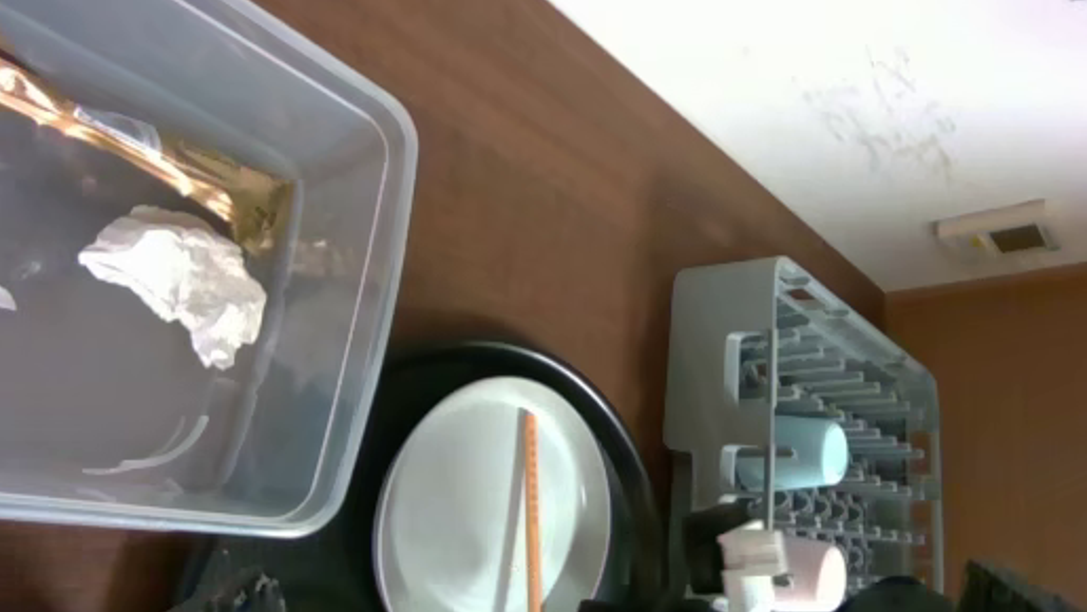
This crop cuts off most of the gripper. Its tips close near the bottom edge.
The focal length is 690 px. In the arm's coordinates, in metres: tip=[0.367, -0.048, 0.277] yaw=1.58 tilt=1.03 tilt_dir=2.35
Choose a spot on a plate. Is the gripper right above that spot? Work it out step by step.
Plate: pixel (450, 577)
Spot straight below the gripper: (151, 530)
Offset right in the image ~ 0.188 m
Offset up in the image ~ -0.039 m
Image right, in the arm's axes = (cos(yaw), sin(yaw)) = (cos(1.58), sin(1.58)) = (-0.009, 1.000)
Image up, in the arm's axes = (-sin(yaw), cos(yaw)) = (-1.000, -0.009)
Move = offset right * image right + offset up * image up = 0.188 * (-0.009, 1.000) + (-0.039) * (-1.000, -0.009) = (0.037, 0.188) m
Target = tip + move = (0.367, -0.048) + (0.037, 0.188) = (0.404, 0.140) m
Distance to move = sqrt(0.037**2 + 0.188**2) = 0.192 m
Lined up (within 0.02 m)? 0.192 >= 0.02, so no
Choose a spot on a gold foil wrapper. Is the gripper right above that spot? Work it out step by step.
Gold foil wrapper: pixel (245, 197)
Spot straight below the gripper: (151, 530)
Offset right in the image ~ 0.037 m
Offset up in the image ~ 0.146 m
Image right, in the arm's axes = (cos(yaw), sin(yaw)) = (cos(1.58), sin(1.58)) = (-0.009, 1.000)
Image up, in the arm's axes = (-sin(yaw), cos(yaw)) = (-1.000, -0.009)
Move = offset right * image right + offset up * image up = 0.037 * (-0.009, 1.000) + 0.146 * (-1.000, -0.009) = (-0.146, 0.036) m
Target = tip + move = (0.367, -0.048) + (-0.146, 0.036) = (0.221, -0.012) m
Distance to move = sqrt((-0.146)**2 + 0.036**2) = 0.150 m
Lined up (within 0.02 m)? 0.150 >= 0.02, so no
